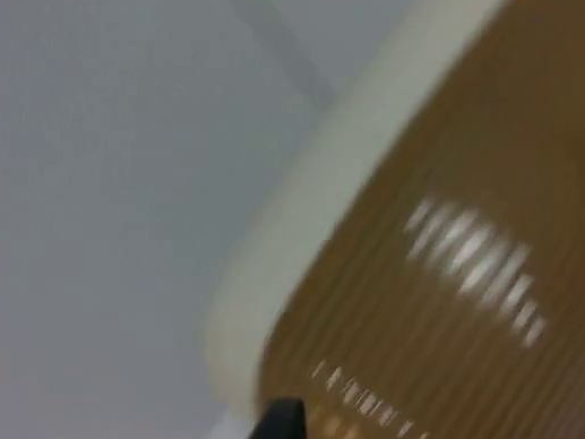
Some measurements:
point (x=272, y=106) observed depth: 0.539m
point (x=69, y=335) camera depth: 0.542m
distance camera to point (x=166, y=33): 0.467m
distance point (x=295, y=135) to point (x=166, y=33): 0.143m
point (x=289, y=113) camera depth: 0.552m
